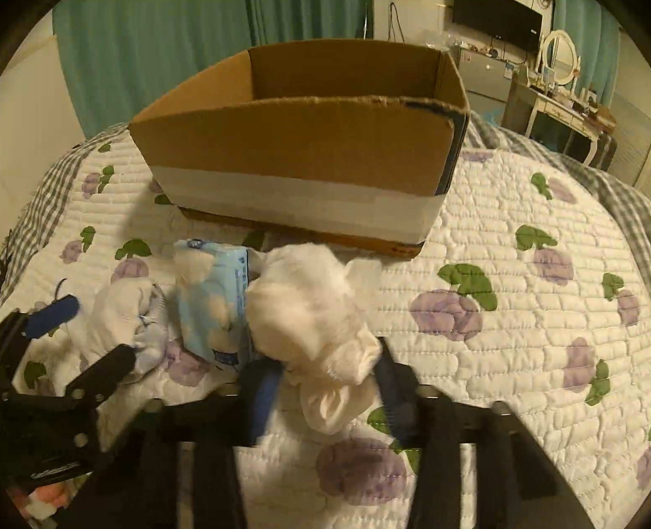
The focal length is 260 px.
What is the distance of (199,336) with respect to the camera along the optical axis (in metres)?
0.134

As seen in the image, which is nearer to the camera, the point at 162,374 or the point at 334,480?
the point at 334,480

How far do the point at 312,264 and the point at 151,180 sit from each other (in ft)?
0.866

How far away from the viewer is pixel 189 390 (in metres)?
0.134

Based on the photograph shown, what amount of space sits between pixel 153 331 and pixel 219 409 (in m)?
0.104

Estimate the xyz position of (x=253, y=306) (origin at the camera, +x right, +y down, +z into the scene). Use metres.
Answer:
(-0.028, 0.016, 0.096)

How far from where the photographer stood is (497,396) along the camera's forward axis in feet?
0.352

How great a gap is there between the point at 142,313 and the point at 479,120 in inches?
18.23

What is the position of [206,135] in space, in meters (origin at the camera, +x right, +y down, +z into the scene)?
(-0.064, -0.071, 0.116)

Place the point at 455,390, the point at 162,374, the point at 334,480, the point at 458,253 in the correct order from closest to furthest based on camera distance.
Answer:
the point at 334,480, the point at 455,390, the point at 162,374, the point at 458,253

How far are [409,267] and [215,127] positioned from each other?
0.490 feet

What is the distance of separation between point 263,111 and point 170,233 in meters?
0.169

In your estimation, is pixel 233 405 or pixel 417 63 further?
pixel 417 63

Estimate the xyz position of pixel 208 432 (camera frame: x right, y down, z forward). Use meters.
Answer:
(-0.033, 0.047, 0.056)

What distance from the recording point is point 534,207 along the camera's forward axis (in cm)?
18.3

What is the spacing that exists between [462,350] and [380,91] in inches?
9.89

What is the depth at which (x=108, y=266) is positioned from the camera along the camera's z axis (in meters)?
0.195

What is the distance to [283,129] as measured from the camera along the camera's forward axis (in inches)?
4.14

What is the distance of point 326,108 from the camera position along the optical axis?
9.2 centimetres

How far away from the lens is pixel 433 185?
11.2cm

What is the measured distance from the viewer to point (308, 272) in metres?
0.096

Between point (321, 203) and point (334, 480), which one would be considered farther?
point (321, 203)

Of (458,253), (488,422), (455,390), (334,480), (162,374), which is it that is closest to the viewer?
(488,422)
